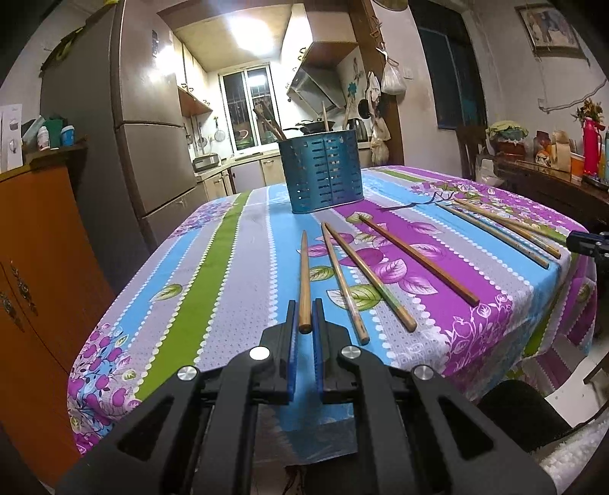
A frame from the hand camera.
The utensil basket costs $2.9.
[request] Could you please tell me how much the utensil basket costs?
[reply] The utensil basket costs $2.9.
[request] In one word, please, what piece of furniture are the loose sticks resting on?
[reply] Table
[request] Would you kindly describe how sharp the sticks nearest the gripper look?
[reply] The sticks nearest the gripper look reasonably sharp and in focus.
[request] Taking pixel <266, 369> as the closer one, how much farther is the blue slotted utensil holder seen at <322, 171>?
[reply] 33.0 centimetres
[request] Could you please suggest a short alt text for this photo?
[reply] A robot gripper reaches toward wooden sticks lying near a blue slotted basket in a home.
